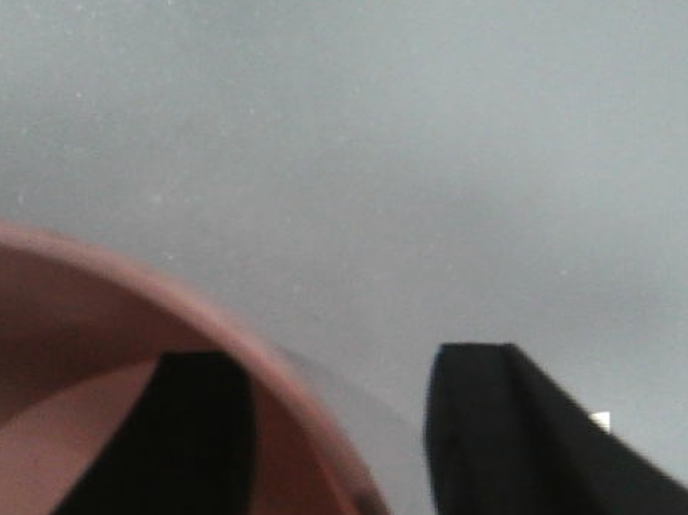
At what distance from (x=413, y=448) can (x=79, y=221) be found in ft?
0.266

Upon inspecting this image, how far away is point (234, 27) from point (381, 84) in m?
0.032

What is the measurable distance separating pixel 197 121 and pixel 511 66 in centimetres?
6.3

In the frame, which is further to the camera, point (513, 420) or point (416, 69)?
point (416, 69)

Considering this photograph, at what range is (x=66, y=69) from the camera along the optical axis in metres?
0.144

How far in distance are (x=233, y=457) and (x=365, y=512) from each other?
2.24 inches

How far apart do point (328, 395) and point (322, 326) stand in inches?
0.54

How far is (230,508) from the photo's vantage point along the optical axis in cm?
8.9

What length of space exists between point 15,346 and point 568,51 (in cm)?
12.5

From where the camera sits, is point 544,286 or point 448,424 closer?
point 448,424

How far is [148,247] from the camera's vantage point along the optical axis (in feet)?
0.483

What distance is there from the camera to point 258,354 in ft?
0.486

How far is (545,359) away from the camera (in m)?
0.148

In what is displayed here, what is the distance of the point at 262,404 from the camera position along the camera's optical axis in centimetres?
13.9

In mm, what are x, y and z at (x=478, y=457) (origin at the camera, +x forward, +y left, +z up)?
(89, -16, -23)

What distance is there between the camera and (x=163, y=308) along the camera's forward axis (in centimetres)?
14.7

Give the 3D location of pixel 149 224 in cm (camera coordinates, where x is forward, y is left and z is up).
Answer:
(14.7, 3.9, 0.7)

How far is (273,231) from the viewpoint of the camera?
0.147 metres

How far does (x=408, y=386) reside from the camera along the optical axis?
14.9cm

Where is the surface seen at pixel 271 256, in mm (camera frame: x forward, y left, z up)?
(147, 15, 0)

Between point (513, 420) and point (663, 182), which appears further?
point (663, 182)
